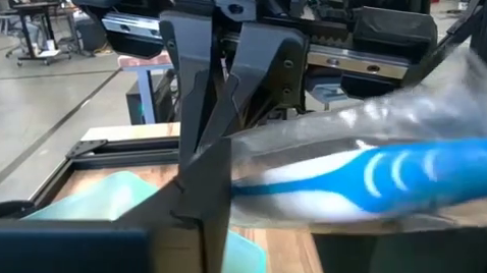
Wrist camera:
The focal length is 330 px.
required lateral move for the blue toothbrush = Right
